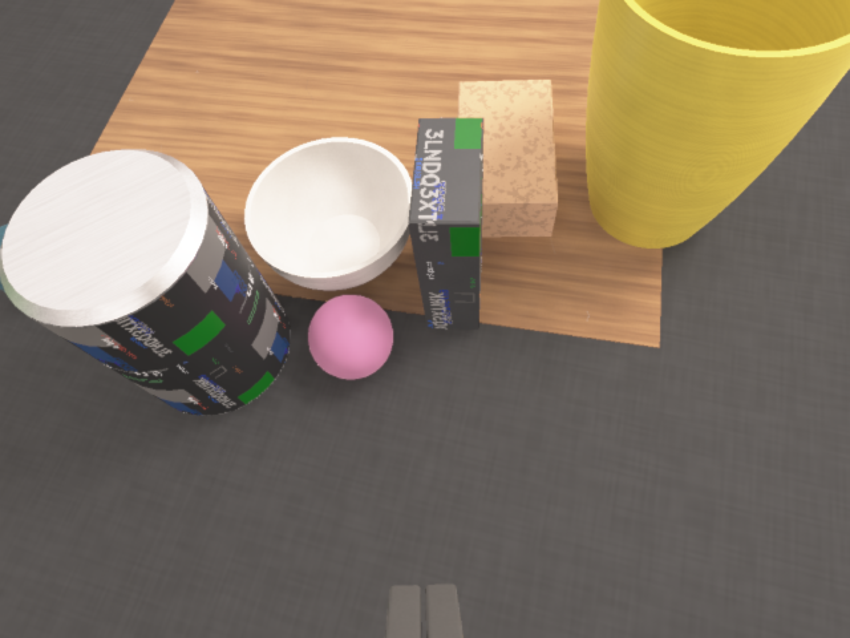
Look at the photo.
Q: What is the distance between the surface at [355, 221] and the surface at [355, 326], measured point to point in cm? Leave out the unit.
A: 9
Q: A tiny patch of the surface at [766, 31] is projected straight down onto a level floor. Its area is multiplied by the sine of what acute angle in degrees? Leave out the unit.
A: 5
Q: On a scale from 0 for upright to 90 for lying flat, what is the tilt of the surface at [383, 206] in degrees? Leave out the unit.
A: 43
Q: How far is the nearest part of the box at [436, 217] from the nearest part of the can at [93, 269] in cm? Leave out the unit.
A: 7
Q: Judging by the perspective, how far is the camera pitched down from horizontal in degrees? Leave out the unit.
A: 64
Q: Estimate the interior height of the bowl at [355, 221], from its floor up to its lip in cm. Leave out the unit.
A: 4
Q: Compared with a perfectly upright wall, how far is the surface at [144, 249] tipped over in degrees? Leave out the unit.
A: 90
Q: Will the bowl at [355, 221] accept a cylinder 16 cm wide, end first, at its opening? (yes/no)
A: No.
